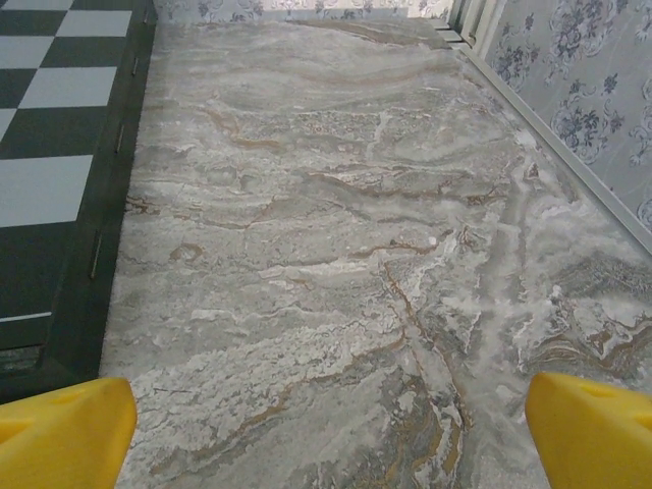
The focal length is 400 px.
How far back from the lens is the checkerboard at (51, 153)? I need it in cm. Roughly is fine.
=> 17
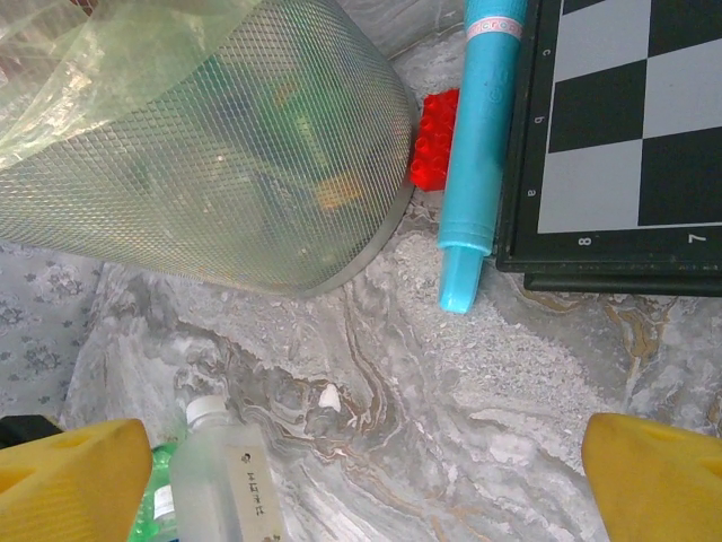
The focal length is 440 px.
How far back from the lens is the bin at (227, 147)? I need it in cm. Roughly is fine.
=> 21
